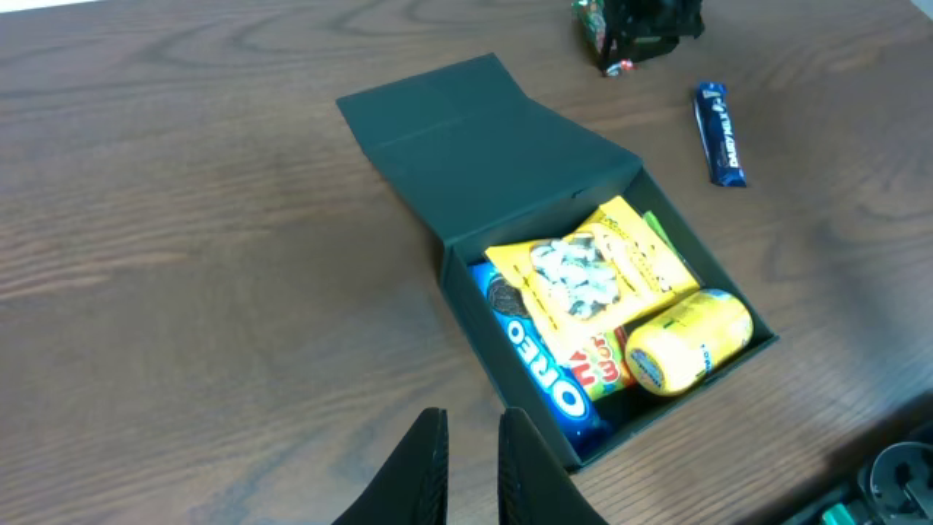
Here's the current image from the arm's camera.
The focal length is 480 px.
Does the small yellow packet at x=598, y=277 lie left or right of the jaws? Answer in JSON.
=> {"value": "right"}
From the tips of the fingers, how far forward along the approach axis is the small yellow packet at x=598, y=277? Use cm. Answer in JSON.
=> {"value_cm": 28.5}
